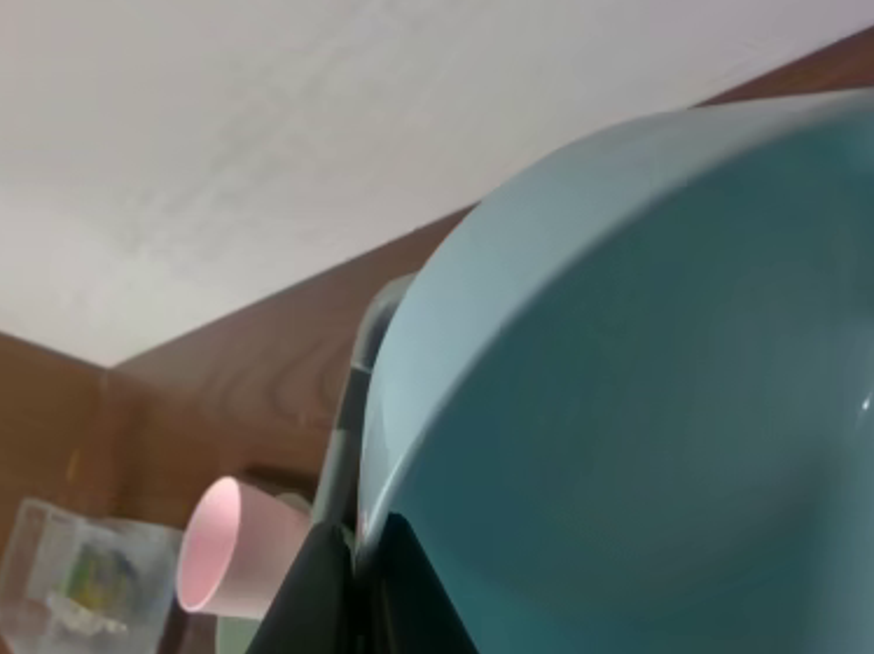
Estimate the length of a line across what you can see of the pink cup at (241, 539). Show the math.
Physical size ≈ 7.1 cm
Opposite edges: (206, 611), (265, 492)
Size in pixels = sqrt((265 - 206)^2 + (611 - 492)^2) = 133 px
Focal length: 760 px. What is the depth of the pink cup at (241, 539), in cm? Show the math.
Depth = focal length * physical size / size in pixels = 760 * 7.1 / 133 = 40.6 cm
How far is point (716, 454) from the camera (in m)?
0.15
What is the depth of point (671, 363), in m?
0.14
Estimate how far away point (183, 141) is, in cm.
51.8
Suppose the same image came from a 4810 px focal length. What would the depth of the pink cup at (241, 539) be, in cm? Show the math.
Depth = focal length * physical size / size in pixels = 4810 * 7.1 / 133 = 256.8 cm
